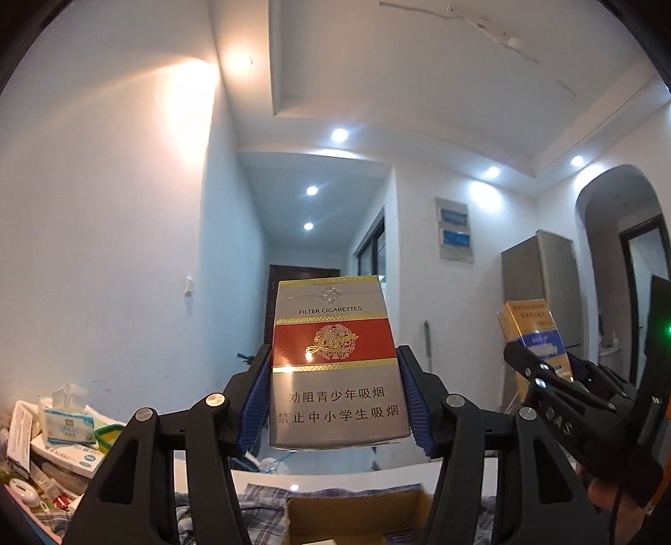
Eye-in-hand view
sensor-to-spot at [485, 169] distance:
184 cm
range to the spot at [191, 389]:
125 cm
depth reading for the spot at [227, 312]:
201 cm
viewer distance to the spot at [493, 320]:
169 cm
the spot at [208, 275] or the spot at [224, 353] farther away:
the spot at [224, 353]
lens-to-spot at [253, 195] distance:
253 cm
